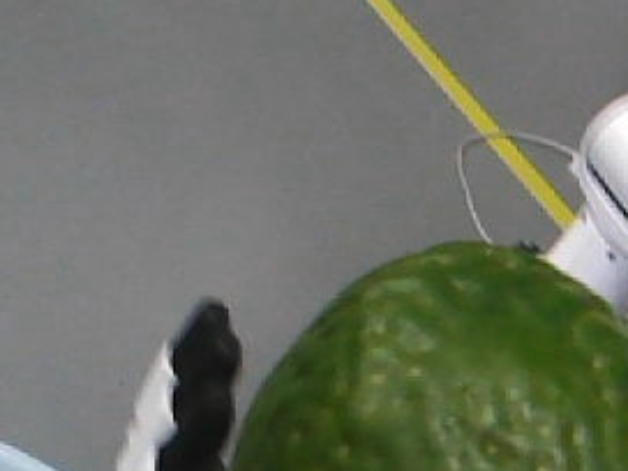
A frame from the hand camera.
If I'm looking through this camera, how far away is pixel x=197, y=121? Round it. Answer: 2.1 metres
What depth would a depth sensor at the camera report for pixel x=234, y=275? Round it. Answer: 1.8 metres
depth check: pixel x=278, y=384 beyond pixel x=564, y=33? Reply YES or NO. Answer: NO
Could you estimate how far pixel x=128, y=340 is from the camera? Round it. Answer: 1.6 metres
